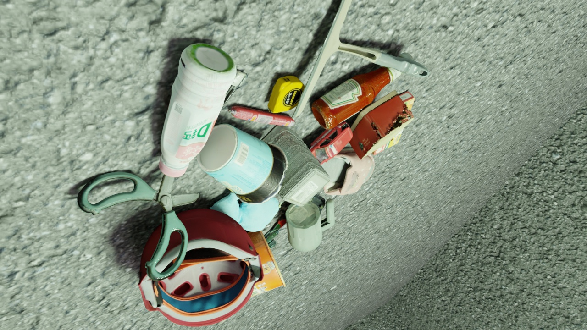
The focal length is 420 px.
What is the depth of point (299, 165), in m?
0.705
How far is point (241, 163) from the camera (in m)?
0.609
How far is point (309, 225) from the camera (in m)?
0.944
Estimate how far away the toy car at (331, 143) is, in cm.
82.0
